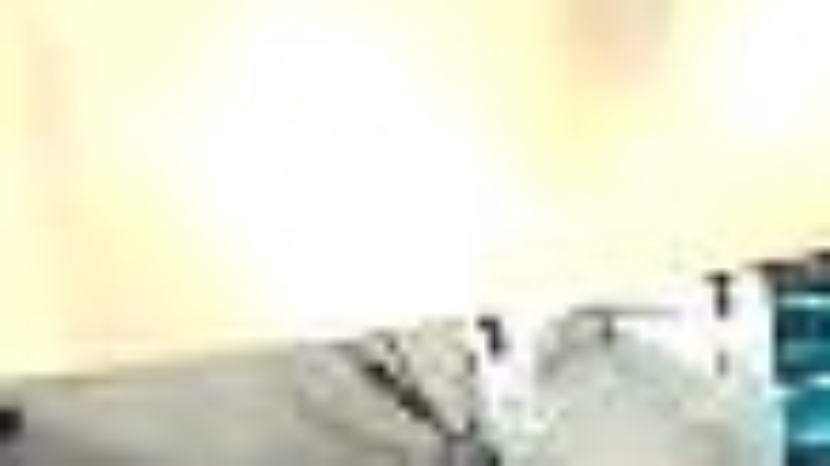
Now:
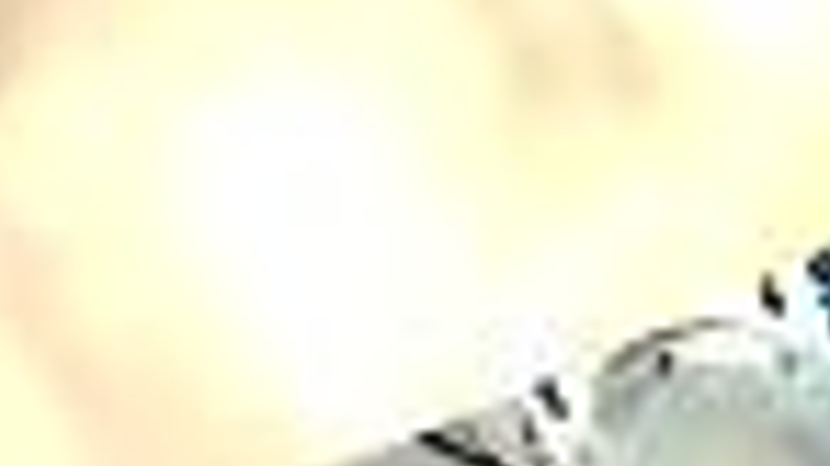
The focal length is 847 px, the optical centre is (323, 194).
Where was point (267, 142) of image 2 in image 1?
[296, 27]
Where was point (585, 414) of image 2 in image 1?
[522, 365]
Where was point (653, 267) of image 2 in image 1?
[621, 235]
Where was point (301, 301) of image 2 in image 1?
[289, 183]
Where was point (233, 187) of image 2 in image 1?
[254, 62]
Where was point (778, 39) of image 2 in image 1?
[789, 55]
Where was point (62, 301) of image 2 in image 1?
[68, 132]
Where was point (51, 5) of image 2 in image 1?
out of view
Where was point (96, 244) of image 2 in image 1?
[114, 85]
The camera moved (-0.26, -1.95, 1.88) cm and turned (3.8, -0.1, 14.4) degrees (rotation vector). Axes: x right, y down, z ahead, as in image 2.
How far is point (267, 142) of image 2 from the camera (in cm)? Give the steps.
Match in image 1: (296, 27)
Lens distortion: small
Without the rotation = (296, 27) rotated by (-3.8, 0.1, -14.4) degrees = (264, 96)
Disparity in y = 96 - 142 = -46 px
Pixels from centre = 96 - 194 = -98 px
Depth = (focal length * move down - pixels from centre * move ahead) / disparity = (847 * (-1.95) - (-98) * 1.88) / (-46) = (-1651.65 - (-184.24)) / (-46) = -1467.41 / (-46) = 31.9 cm
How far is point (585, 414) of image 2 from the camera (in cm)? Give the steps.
Match in image 1: (522, 365)
Lens distortion: too large to triangulate
Depth by eye: about 36.4 cm
